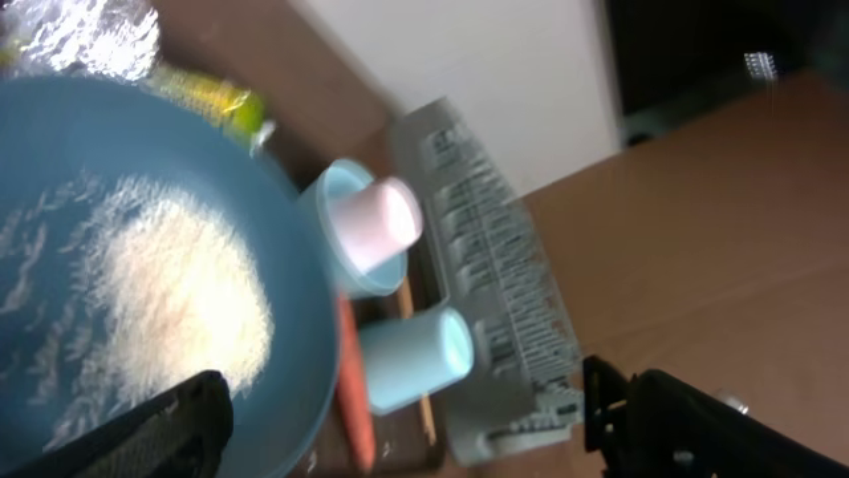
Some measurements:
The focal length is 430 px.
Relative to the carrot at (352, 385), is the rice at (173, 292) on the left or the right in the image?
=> left
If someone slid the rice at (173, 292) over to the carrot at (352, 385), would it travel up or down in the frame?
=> down
